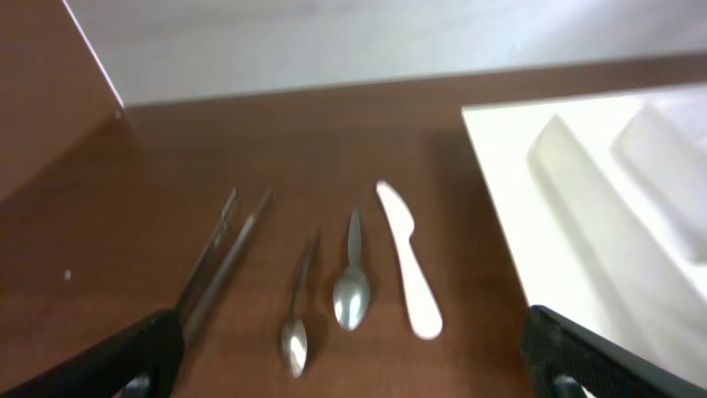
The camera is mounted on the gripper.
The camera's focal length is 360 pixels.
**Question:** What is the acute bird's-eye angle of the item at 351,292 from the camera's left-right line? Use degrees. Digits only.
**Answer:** 82

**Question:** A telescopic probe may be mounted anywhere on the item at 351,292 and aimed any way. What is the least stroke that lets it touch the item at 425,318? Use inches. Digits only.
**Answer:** 1.0

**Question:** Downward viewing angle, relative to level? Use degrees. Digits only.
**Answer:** 40

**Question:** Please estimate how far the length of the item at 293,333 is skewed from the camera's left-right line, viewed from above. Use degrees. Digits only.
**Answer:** 90

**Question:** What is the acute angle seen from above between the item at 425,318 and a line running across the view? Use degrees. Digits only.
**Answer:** 84

